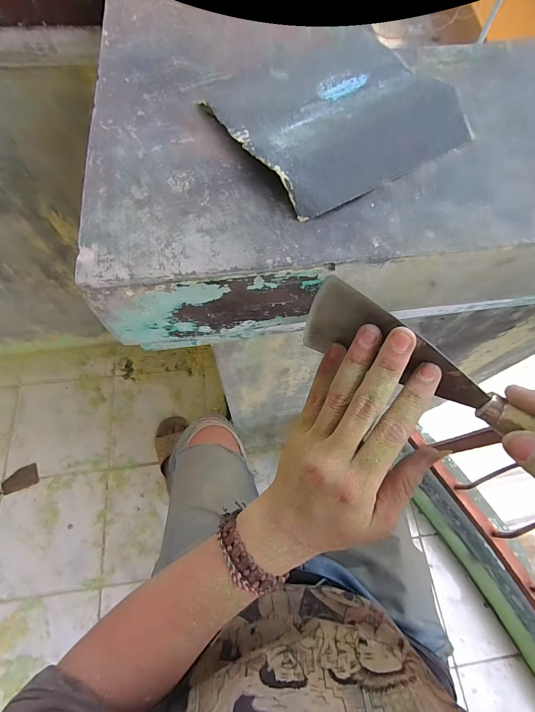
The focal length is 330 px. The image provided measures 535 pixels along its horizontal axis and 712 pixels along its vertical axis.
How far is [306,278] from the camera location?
193 mm

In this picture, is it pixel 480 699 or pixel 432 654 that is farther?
pixel 480 699

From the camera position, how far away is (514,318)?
0.404m

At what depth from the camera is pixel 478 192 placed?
208 millimetres

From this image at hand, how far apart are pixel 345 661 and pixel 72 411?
1084 millimetres

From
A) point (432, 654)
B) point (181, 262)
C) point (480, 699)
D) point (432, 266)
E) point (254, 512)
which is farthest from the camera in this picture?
point (480, 699)

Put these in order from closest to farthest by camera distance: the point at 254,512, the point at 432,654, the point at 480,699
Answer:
the point at 254,512, the point at 432,654, the point at 480,699

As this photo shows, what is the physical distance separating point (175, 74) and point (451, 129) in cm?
19.9

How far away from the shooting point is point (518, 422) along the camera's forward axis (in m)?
0.179

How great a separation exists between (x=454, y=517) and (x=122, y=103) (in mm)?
1092

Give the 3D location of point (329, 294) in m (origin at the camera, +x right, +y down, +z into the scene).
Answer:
(0.037, -0.037, 0.201)

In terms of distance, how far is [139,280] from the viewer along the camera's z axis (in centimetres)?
17.5

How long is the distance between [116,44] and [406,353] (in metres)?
0.317

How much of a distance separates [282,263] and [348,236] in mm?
43

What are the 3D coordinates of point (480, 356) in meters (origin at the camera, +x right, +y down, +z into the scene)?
(0.341, 0.001, 0.533)

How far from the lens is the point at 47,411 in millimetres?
1073

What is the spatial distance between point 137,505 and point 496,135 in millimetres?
1075

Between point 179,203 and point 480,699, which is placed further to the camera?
point 480,699

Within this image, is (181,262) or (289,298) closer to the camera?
(181,262)

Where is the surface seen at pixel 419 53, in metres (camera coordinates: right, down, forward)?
(0.122, -0.243, 0.267)

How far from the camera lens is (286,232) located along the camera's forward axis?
19.0cm

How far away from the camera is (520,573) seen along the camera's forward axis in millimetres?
801

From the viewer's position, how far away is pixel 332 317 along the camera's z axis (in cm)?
21.4
